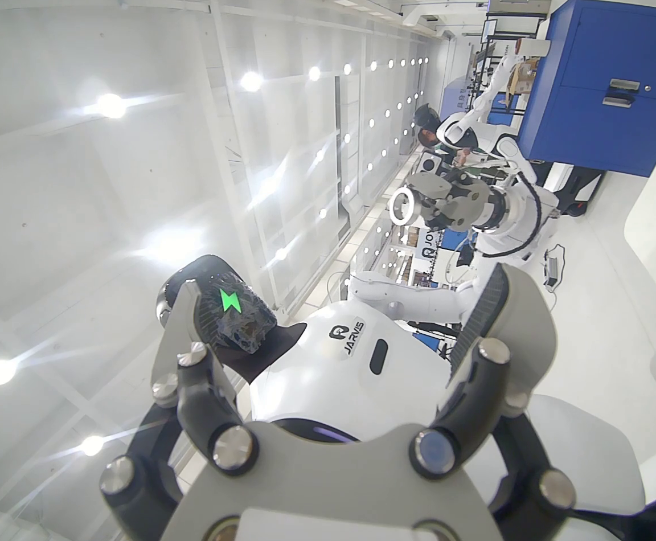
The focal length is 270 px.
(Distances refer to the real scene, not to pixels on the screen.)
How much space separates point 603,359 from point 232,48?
5.186 metres

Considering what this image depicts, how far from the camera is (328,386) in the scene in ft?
1.363

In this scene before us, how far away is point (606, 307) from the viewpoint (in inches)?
57.47

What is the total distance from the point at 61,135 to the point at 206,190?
1.671 metres

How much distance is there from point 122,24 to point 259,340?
13.094 feet

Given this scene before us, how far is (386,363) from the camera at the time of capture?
0.459 metres

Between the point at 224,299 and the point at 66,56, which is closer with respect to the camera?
the point at 224,299

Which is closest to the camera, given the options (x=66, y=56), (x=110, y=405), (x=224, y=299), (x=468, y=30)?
(x=224, y=299)

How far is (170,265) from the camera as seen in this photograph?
3.649 metres

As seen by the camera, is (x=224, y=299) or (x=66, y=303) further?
(x=66, y=303)

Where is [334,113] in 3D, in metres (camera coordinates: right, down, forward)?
(0.214, -3.352, 5.692)

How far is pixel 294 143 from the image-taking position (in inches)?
197.01

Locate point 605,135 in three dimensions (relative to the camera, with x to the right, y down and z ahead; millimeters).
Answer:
(1117, -539, 995)

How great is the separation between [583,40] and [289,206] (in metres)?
4.633

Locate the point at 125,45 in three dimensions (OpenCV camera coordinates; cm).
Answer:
(-217.2, -241.2, 267.2)

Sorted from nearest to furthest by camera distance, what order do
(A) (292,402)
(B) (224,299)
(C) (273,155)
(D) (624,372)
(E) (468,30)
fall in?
(A) (292,402), (B) (224,299), (D) (624,372), (C) (273,155), (E) (468,30)

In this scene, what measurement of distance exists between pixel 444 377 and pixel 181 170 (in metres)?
3.972

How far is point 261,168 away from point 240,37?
73.42 inches

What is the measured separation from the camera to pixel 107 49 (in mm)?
2554

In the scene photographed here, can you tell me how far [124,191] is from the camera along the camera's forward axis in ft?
9.946

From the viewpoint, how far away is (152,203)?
3303 mm

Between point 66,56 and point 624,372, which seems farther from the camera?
point 66,56

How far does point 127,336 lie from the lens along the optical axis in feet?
11.092
